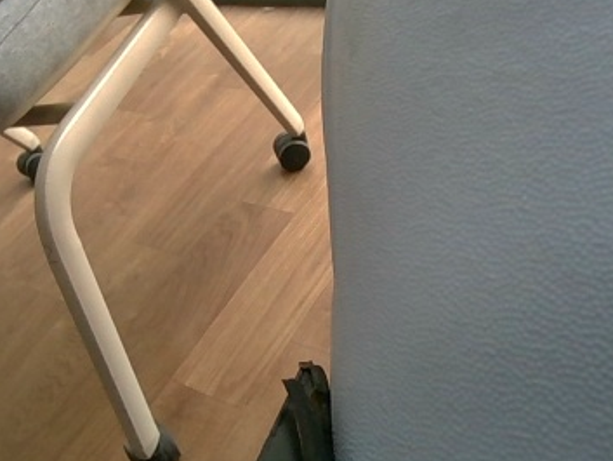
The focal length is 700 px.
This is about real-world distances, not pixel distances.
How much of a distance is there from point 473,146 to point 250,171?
106.7 cm

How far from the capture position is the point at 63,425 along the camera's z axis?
82.4cm

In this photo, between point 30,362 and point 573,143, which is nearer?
point 573,143

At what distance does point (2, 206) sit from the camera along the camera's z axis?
124.3 cm

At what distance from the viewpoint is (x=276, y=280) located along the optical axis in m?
0.910

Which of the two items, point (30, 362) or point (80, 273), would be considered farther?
point (30, 362)

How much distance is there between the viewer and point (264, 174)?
110.7 centimetres

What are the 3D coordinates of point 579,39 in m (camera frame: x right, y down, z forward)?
(0.025, -0.018, 0.065)

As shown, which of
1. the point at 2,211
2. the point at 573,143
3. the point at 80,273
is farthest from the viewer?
the point at 2,211

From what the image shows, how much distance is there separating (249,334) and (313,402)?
2.581 feet

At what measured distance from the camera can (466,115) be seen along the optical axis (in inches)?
2.75

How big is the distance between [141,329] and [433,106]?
87.7 cm

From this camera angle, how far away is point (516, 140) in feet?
0.218

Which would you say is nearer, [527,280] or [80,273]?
[527,280]

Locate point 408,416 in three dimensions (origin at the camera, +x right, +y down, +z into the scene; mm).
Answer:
(10, 19, 71)

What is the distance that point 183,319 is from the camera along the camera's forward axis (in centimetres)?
90.3

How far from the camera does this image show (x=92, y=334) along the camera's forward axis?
0.635 metres

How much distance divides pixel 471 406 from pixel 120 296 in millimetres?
949

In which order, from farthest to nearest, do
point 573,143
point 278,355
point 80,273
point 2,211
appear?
point 2,211
point 278,355
point 80,273
point 573,143

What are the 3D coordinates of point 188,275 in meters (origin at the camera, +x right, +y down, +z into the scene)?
(-0.166, 0.063, 0.964)

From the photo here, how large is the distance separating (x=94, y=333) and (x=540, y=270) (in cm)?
61.8

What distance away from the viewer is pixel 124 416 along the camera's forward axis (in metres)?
0.684
